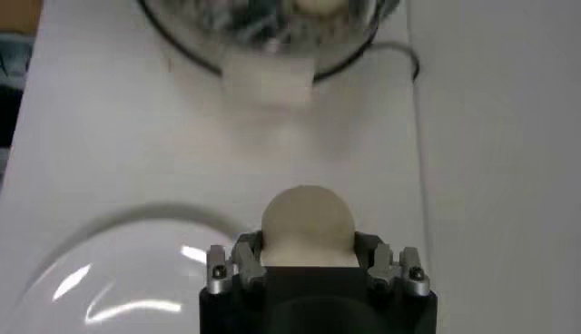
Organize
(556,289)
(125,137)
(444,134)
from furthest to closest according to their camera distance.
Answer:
(444,134), (125,137), (556,289)

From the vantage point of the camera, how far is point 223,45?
0.859 ft

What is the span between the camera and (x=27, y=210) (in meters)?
0.377

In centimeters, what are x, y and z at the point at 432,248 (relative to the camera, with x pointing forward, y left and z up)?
(47.0, -21.8, -12.2)

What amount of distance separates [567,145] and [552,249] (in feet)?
0.338

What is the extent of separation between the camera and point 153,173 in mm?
417

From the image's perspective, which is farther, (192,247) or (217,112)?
(217,112)

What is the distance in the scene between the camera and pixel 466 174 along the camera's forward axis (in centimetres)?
41.3

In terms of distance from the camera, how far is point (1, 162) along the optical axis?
31.73 inches

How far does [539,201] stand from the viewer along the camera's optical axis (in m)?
0.312

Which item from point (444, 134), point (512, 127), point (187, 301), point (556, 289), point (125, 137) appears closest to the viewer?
point (556, 289)

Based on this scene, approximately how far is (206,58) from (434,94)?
374 mm

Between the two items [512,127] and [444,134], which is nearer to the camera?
[512,127]

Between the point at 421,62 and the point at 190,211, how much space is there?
1.516ft

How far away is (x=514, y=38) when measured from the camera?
35.7cm

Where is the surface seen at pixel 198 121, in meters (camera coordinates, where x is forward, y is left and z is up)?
(0.446, 0.142, 0.073)

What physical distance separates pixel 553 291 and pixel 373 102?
0.345 metres

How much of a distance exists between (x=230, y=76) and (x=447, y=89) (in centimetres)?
35.6

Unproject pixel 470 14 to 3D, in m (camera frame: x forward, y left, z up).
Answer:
(0.426, -0.252, 0.222)

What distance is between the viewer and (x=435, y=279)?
461 millimetres

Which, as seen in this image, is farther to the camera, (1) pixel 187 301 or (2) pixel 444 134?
(2) pixel 444 134

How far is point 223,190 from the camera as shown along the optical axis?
17.02 inches

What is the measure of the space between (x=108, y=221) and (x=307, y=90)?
31.3 centimetres
